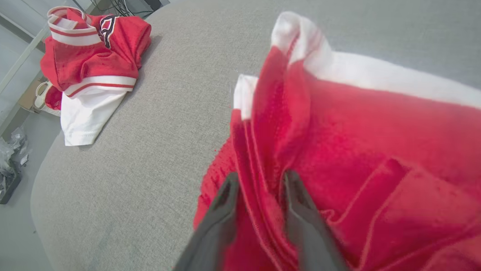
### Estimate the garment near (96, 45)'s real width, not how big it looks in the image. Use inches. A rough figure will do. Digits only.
4

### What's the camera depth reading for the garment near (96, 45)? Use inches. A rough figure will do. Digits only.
10

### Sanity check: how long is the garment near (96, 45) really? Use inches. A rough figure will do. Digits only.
7

